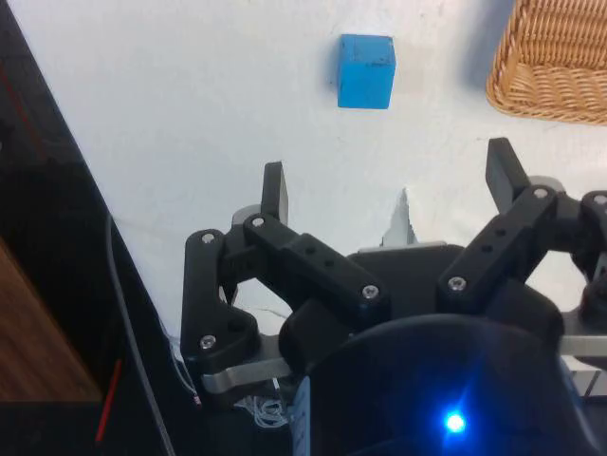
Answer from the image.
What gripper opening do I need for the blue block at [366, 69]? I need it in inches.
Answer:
about 2.0 inches
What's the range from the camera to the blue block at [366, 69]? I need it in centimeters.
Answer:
about 52.5 centimeters
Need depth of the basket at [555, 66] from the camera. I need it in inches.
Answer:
about 22.1 inches
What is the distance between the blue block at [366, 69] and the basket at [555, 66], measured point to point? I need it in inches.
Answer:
about 7.4 inches
